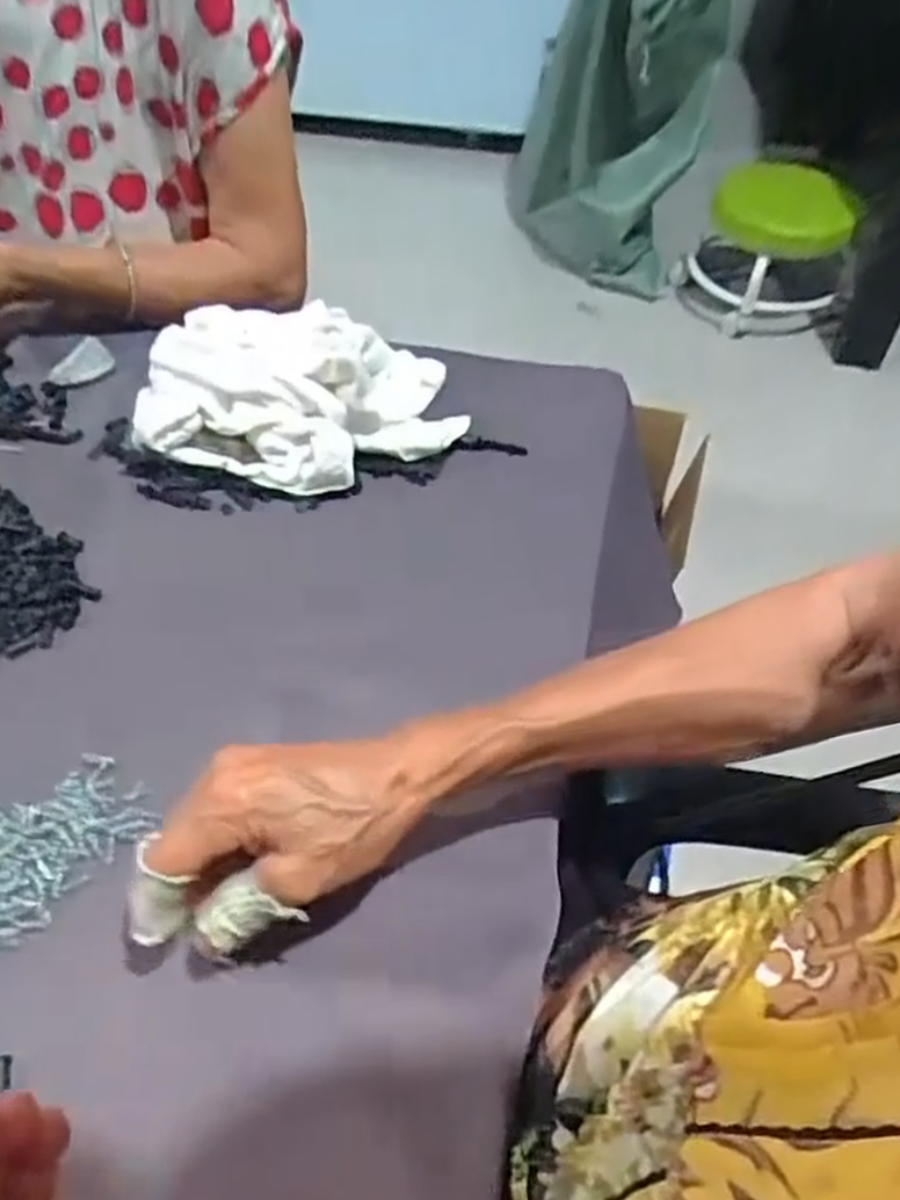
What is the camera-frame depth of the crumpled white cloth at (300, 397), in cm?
60.1
